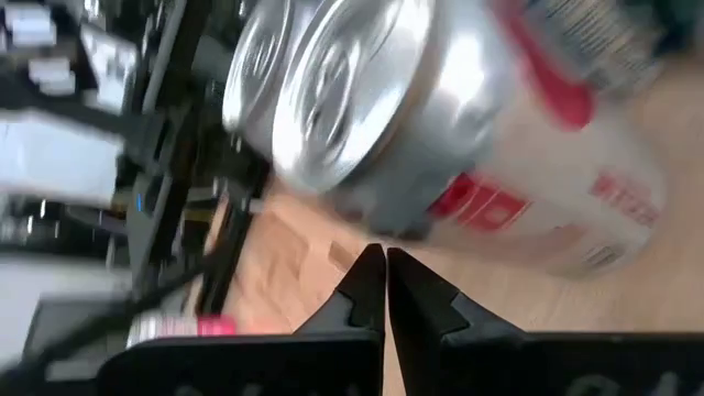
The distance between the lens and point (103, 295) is 271.3 centimeters.
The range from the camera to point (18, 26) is 21.0 centimeters.
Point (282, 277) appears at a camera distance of 42.7 centimeters.
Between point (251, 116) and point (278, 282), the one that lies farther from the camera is point (278, 282).
